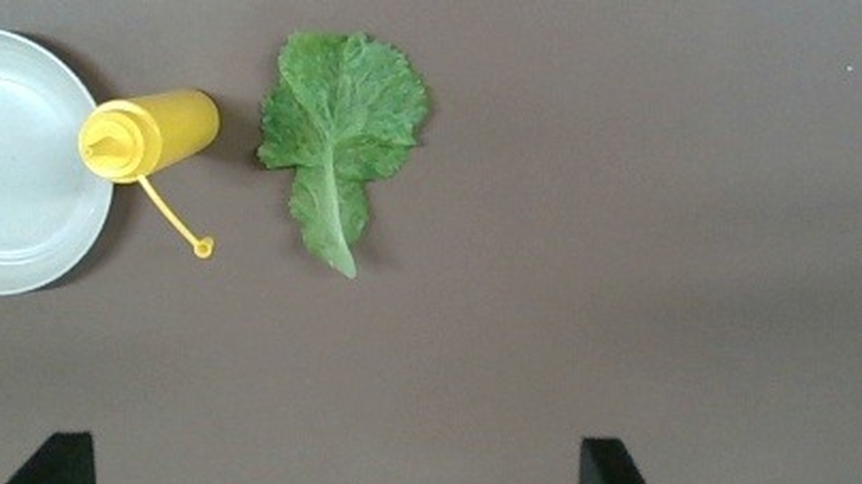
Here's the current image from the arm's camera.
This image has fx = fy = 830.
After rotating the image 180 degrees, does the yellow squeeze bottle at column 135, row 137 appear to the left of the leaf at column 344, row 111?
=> no
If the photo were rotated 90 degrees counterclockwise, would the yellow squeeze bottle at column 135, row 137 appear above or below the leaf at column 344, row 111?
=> below
